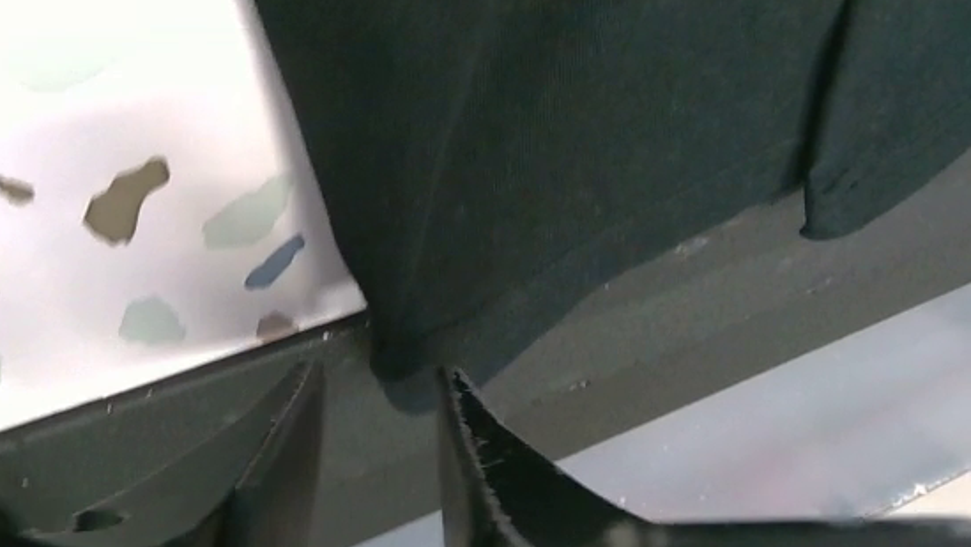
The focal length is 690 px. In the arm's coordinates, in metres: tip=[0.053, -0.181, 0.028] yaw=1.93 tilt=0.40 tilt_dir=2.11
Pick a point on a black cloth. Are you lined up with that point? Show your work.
Black cloth: at (565, 46)
Where the gripper would land: (345, 305)
Gap right in the picture ≈ 0.046 m
Gap up in the picture ≈ 0.060 m
Picture right, in the arm's axes = (cos(yaw), sin(yaw)) = (cos(1.93), sin(1.93)) = (-0.352, 0.936)
Picture up, in the arm's axes = (-sin(yaw), cos(yaw)) = (-0.936, -0.352)
Move = gap right × picture right + gap up × picture up = 0.046 × (-0.352, 0.936) + 0.060 × (-0.936, -0.352) = (-0.072, 0.022) m
New position = tip + move = (0.053, -0.181) + (-0.072, 0.022) = (-0.019, -0.159) m
Length of the move = √((-0.072)² + 0.022²) = 0.075 m
Lined up (within 0.02 m)? 0.075 ≥ 0.02, so no
